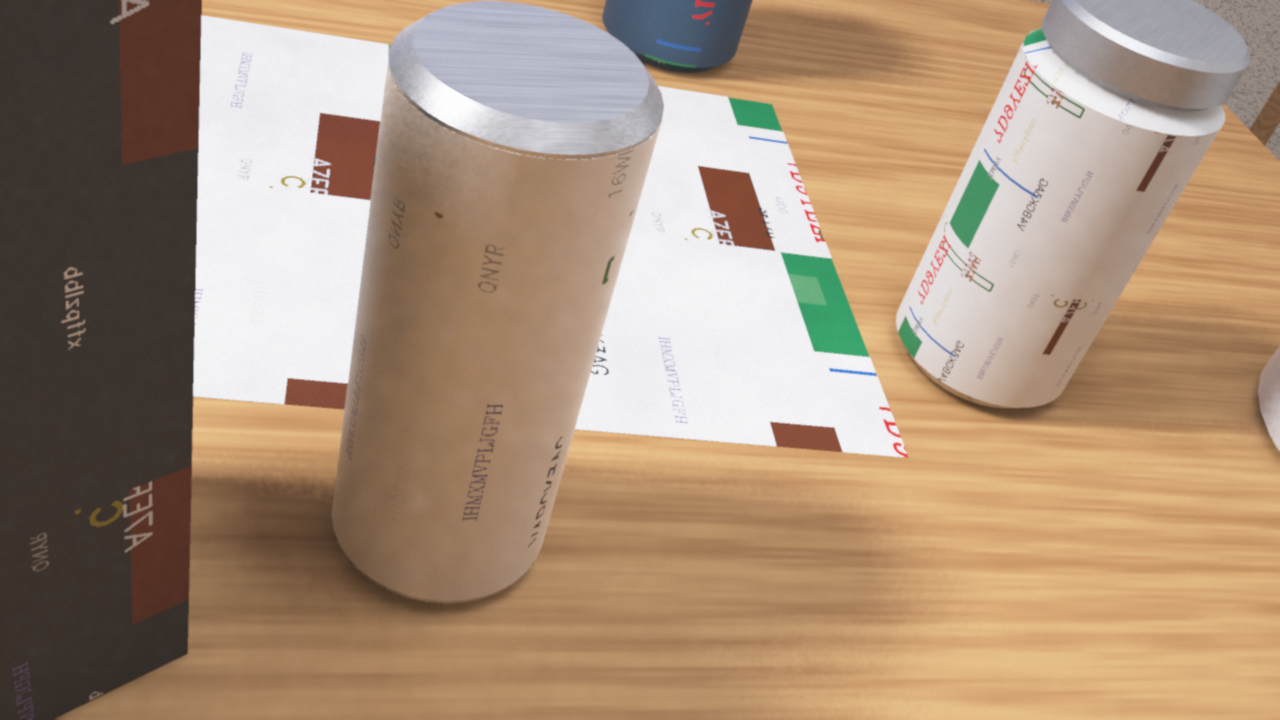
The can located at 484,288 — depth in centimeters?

approx. 24.4 centimetres

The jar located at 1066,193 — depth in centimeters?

approx. 36.4 centimetres

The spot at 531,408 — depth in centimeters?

approx. 26.8 centimetres

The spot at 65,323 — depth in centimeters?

approx. 20.3 centimetres

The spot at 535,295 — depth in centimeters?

approx. 24.7 centimetres

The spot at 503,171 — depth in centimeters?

approx. 22.7 centimetres

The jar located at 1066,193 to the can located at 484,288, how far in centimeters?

approx. 19.6 centimetres

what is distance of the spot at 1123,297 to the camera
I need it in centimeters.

approx. 49.4 centimetres

